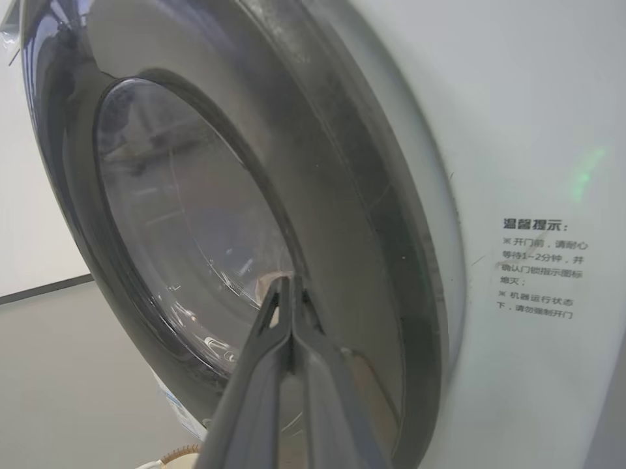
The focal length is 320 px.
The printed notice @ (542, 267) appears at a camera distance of 14 centimetres.
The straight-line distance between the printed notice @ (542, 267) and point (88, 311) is 149 centimetres.
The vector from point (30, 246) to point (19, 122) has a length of 56 centimetres.
